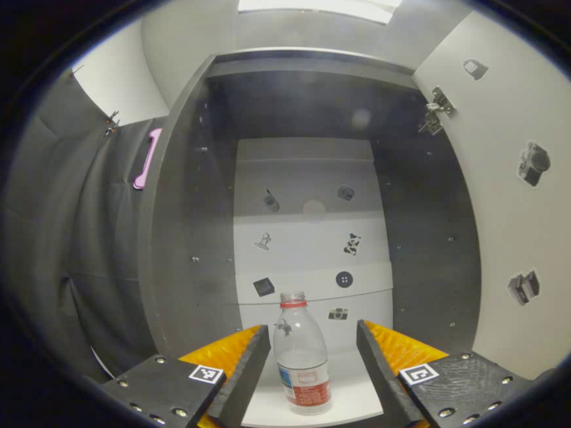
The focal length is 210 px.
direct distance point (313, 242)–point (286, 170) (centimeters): 16.6
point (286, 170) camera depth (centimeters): 39.7
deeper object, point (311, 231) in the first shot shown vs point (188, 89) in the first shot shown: point (311, 231) in the first shot shown
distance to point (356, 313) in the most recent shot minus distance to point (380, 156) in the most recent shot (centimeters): -6.7
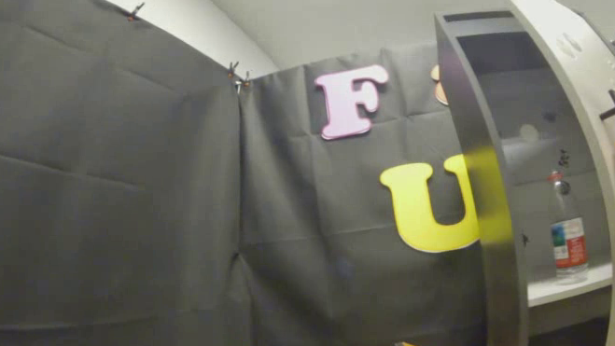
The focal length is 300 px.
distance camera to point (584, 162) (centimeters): 29.5
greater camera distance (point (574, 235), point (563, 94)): point (563, 94)
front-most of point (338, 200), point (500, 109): point (500, 109)
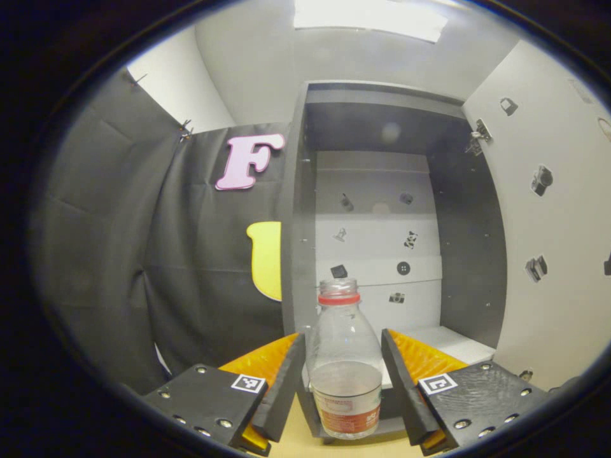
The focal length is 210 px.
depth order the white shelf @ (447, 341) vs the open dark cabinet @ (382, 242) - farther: open dark cabinet
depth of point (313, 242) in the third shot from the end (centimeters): 35.2
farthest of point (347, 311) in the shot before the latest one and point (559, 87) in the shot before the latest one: point (347, 311) in the shot before the latest one
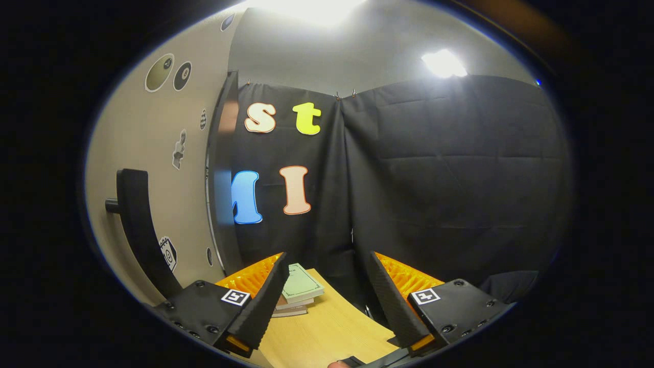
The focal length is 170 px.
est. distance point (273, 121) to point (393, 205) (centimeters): 81.9
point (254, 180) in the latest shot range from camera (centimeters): 74.3
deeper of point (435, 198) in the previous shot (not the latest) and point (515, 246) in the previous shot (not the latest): point (435, 198) in the previous shot (not the latest)
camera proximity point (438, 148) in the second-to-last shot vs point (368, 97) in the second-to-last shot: point (368, 97) in the second-to-last shot
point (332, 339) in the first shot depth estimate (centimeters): 29.8
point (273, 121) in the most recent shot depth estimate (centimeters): 82.4
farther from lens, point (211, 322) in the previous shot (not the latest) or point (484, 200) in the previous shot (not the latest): point (211, 322) in the previous shot (not the latest)
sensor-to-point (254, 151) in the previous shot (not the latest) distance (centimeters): 92.1
